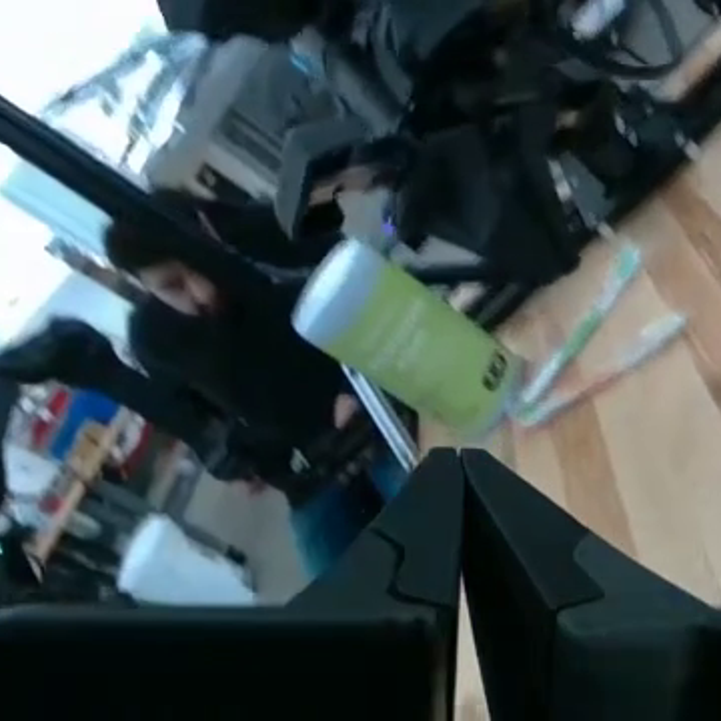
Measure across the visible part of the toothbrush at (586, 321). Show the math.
Physical size ~ 18.2 cm
Edges: (528, 407), (637, 249)
Size in pixels = sqrt((637 - 528)**2 + (407 - 249)**2) = 192 px
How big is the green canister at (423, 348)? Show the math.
Physical size ~ 23.0 cm
Edges: (313, 275), (509, 406)
Size in pixels = sqrt((509 - 313)**2 + (406 - 275)**2) = 236 px
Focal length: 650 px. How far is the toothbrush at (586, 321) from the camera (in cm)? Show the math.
Depth = focal length * physical size / size in pixels = 650 * 18.2 / 192 = 61.6 cm
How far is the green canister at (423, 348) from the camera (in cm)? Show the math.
Depth = focal length * physical size / size in pixels = 650 * 23.0 / 236 = 63.3 cm
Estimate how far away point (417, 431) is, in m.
0.785
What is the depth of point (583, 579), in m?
0.063
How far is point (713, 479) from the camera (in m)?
0.405
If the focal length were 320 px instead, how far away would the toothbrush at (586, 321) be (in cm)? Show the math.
Depth = focal length * physical size / size in pixels = 320 * 18.2 / 192 = 30.3 cm
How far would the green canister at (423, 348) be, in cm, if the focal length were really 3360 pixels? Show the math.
Depth = focal length * physical size / size in pixels = 3360 * 23.0 / 236 = 327.5 cm
